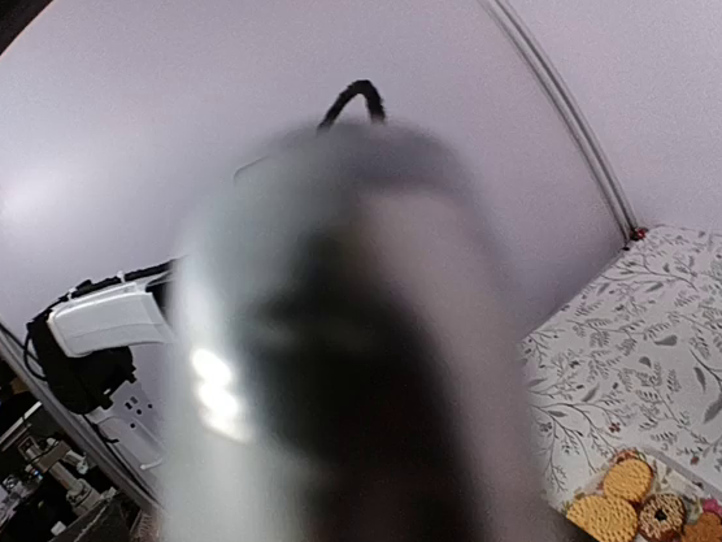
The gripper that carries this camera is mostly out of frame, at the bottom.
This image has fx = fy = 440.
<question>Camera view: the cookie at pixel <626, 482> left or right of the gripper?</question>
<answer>Measured against the claw, the cookie at pixel <626, 482> lies right.</answer>
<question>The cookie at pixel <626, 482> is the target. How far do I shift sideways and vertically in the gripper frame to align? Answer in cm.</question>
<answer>To line the gripper up with the cookie at pixel <626, 482> in its own frame, it should move 28.5 cm right and 19.2 cm down.</answer>
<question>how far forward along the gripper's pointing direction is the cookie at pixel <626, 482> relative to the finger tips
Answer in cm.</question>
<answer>In the gripper's forward direction, the gap from the tips to the cookie at pixel <626, 482> measures 14.2 cm.</answer>
